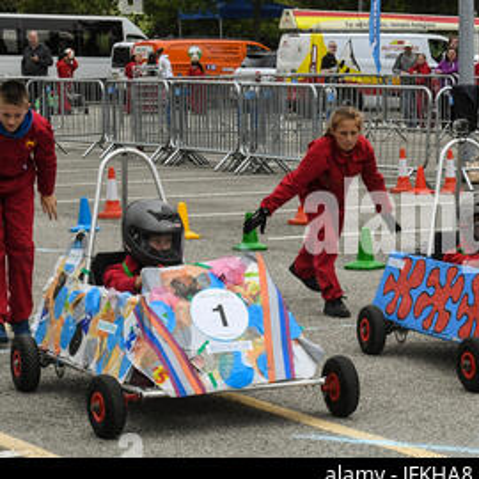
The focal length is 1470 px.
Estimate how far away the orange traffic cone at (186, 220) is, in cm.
1415.6
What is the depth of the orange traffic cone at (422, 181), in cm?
1807.0
